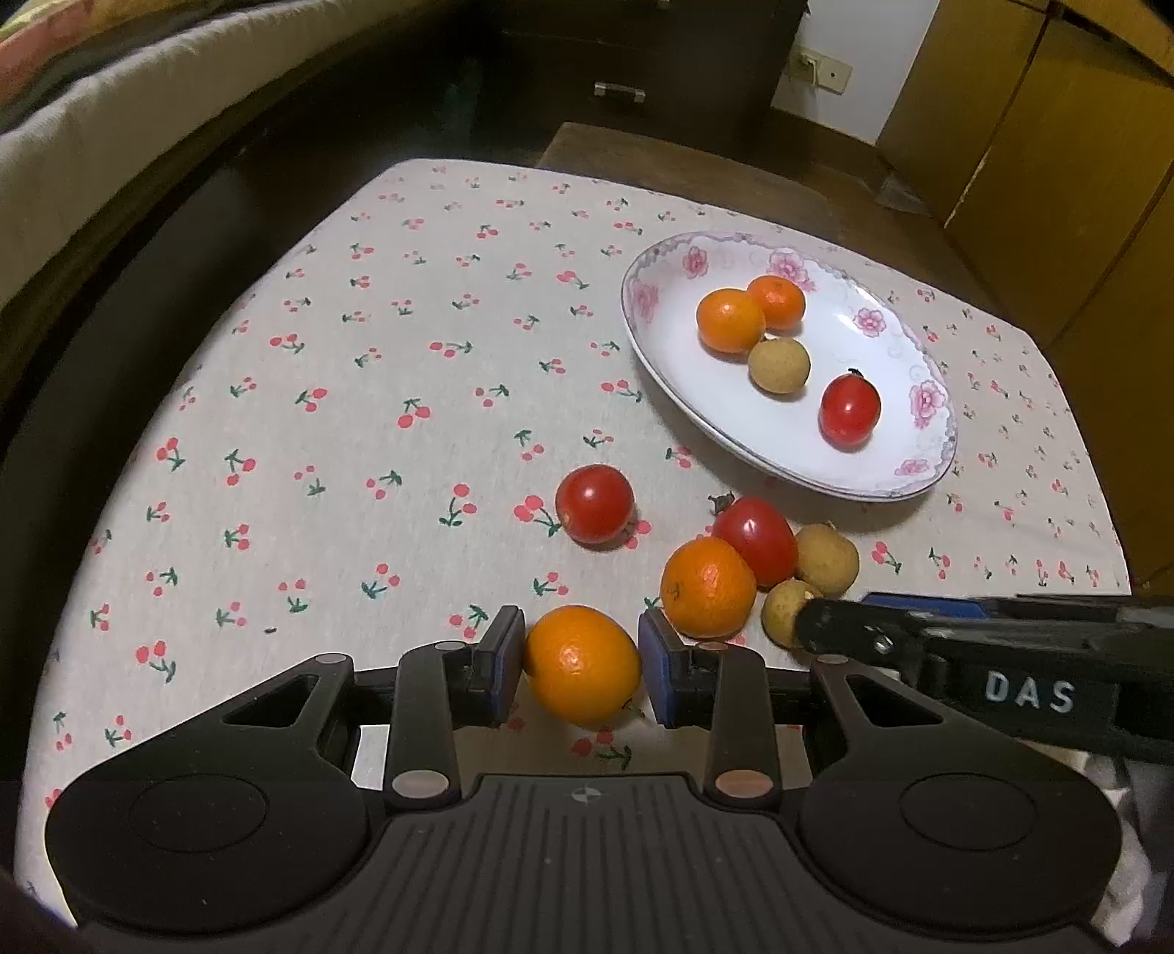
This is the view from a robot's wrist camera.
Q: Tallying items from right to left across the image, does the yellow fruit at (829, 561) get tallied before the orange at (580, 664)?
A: Yes
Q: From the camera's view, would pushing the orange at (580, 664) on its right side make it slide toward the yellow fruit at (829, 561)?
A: No
